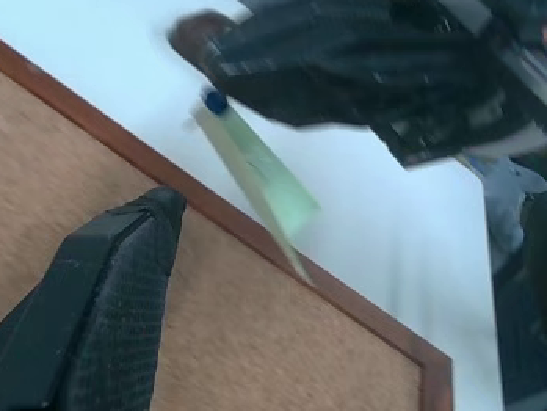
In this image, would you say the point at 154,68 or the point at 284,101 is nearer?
the point at 284,101

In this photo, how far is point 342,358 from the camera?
274mm

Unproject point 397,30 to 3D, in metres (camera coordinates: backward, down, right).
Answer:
(-0.147, -0.043, 0.030)

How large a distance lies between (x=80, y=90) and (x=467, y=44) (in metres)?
0.230

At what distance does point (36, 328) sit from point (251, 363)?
0.181m

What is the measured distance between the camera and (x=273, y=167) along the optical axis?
0.495 feet

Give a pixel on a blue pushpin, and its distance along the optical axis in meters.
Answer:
(212, 102), 0.135 meters

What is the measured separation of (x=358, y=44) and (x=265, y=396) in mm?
143

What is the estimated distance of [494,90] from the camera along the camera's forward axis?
0.158 metres

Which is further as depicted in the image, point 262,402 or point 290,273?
point 290,273

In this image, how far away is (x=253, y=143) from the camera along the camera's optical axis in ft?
0.484

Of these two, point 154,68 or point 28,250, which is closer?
point 28,250

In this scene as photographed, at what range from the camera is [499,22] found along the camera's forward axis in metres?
0.150

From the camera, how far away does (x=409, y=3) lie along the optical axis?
162 millimetres

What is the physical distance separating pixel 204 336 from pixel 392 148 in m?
0.106

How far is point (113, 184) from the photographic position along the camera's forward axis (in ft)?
0.889

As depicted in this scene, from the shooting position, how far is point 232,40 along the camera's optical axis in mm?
128

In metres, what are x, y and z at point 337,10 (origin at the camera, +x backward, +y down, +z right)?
(-0.147, -0.047, 0.016)
